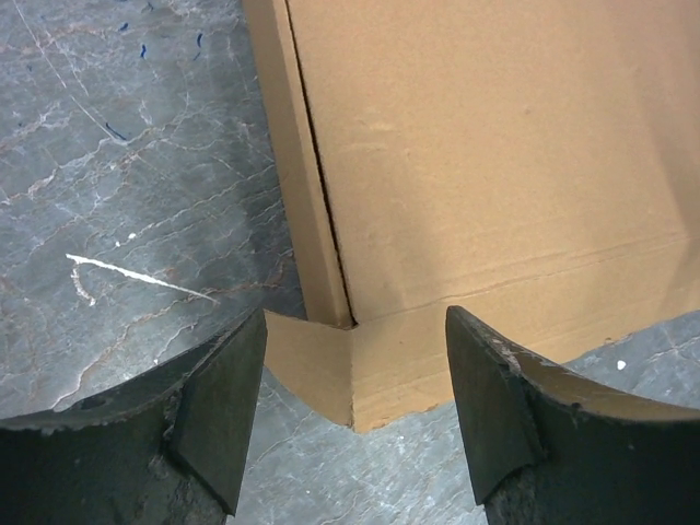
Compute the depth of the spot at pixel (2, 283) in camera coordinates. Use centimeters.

18.2

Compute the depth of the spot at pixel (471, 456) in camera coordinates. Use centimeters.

11.5

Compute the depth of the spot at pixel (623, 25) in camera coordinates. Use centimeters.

22.9

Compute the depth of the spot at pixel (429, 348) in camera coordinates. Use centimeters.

18.1

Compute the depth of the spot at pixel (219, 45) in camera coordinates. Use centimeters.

21.8

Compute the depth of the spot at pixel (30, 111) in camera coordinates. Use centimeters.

18.9

